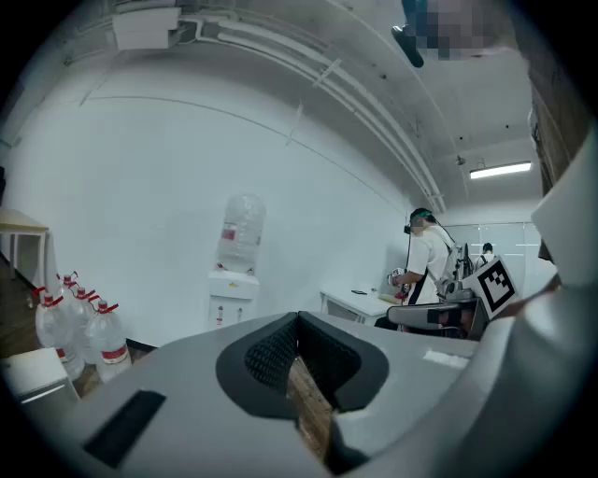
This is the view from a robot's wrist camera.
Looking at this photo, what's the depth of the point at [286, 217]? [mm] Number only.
1268
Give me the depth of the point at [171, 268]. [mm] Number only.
817
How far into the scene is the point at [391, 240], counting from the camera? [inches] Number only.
81.8
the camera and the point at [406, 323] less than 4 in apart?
No.
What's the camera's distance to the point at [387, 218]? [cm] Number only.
205.0
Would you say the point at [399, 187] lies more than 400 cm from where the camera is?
No.
